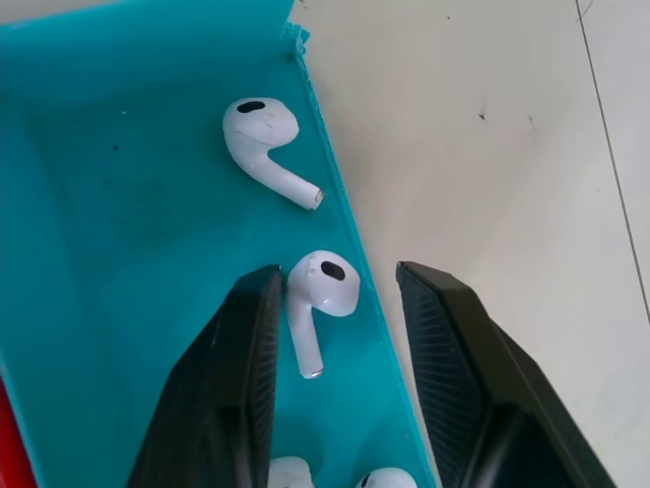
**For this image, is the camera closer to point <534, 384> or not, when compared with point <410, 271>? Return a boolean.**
true

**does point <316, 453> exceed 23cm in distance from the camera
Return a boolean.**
false

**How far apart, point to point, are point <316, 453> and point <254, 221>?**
7.5cm

